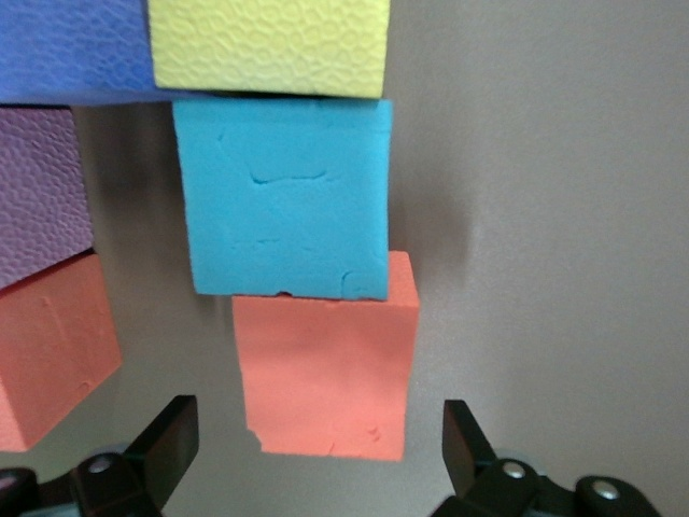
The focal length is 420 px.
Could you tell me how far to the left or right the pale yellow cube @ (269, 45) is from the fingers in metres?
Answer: left 0.009
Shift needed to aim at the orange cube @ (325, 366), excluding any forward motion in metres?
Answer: right 0.003, up 0.031
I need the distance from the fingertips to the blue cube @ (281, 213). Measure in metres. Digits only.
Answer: 0.088
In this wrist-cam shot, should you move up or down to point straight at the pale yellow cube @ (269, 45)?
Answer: up
